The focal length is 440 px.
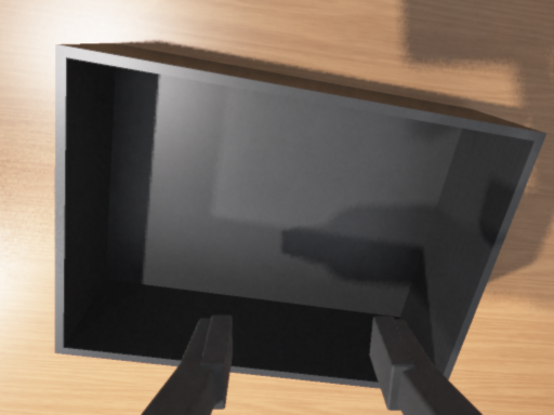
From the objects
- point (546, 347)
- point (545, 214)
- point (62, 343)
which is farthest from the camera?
point (546, 347)

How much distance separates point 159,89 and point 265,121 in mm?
46

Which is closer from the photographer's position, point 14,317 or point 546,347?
point 14,317

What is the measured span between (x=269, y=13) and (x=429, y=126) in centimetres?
8.4

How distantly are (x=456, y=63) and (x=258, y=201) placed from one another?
0.106 metres

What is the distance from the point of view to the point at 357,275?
0.725ft

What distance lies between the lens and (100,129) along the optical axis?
0.172 metres

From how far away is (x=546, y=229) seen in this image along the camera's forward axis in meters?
0.220

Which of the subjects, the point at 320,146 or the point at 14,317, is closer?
the point at 320,146

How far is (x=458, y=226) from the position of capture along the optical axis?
0.187 meters

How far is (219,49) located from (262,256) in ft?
0.318

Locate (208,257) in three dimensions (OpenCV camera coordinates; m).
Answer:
(-0.033, 0.024, 0.213)

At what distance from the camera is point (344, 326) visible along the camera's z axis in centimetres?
21.4

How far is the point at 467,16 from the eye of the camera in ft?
0.598

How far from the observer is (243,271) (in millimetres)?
217

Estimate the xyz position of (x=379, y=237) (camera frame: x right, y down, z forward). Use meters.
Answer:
(0.050, 0.014, 0.214)

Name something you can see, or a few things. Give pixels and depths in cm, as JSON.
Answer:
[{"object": "bin", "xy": [269, 213], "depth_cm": 20.7}]

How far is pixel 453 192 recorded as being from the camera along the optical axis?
195mm
